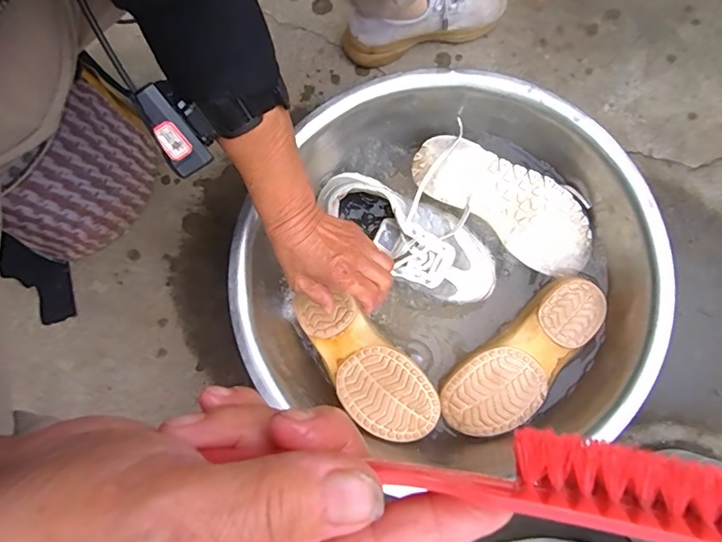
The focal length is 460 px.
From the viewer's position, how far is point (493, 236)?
1.847ft

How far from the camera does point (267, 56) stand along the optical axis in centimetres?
36.4

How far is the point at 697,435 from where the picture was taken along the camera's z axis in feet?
1.87

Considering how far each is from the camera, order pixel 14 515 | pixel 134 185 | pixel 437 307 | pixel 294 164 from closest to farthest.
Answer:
pixel 14 515 → pixel 294 164 → pixel 437 307 → pixel 134 185

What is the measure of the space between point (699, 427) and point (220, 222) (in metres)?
0.70

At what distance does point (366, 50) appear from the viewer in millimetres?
673

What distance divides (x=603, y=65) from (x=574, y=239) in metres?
0.31

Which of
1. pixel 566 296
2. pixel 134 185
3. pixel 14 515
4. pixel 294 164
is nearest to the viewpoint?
pixel 14 515

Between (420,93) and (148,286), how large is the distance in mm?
459

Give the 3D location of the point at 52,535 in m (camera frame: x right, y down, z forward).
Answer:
(-0.065, 0.056, 0.100)

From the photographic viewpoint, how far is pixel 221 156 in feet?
2.27

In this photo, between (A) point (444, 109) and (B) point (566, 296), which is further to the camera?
(A) point (444, 109)

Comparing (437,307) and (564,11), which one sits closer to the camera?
(437,307)

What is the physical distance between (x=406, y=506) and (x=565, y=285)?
45.7 cm

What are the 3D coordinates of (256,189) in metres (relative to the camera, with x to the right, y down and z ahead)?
(-0.090, -0.072, 0.408)

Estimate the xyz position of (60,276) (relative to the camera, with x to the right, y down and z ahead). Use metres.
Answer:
(-0.427, 0.007, 0.679)

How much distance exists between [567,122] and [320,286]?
343 millimetres

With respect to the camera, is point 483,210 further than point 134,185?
No

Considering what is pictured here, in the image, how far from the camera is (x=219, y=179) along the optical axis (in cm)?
68.7

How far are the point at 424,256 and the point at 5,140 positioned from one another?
403 mm

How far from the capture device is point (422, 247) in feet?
1.81

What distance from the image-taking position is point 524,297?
21.79 inches

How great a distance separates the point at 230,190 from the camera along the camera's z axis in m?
0.68
